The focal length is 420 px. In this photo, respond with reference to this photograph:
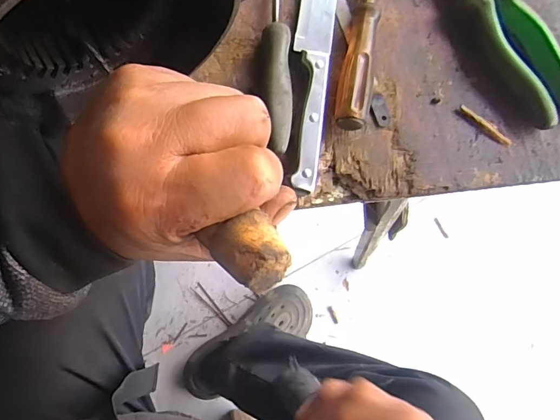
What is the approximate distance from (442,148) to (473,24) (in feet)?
0.349

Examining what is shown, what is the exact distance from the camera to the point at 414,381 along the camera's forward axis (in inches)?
20.46

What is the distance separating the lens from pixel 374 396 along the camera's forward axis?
21.6 cm

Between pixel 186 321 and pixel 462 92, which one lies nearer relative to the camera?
pixel 462 92

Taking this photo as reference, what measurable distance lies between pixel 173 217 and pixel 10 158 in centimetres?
9.3

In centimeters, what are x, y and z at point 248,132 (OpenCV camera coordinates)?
(-1.4, -3.1, 16.9)

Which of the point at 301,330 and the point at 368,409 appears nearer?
the point at 368,409

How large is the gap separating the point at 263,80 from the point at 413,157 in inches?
5.43

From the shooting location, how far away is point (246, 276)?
0.531 feet

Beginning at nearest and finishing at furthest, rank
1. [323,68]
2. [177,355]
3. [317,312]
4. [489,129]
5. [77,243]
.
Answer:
1. [77,243]
2. [323,68]
3. [489,129]
4. [177,355]
5. [317,312]

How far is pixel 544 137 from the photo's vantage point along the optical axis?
38.8cm

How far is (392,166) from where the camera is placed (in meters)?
0.362

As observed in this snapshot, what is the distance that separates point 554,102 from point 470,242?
0.719 m

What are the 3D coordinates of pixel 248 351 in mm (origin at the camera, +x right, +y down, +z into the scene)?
(-60, 254, 746)

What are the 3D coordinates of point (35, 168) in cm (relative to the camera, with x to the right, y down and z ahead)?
(-11.2, -1.9, 17.8)

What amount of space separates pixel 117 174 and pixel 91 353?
0.309 meters

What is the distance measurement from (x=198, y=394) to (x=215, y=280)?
0.235 meters

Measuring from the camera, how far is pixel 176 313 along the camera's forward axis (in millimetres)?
870

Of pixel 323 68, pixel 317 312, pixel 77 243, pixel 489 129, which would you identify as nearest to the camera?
pixel 77 243

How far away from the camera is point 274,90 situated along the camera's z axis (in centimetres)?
32.2

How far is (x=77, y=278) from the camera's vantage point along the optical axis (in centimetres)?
19.9

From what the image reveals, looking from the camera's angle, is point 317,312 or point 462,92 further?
point 317,312

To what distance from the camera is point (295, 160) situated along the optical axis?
33.4 cm
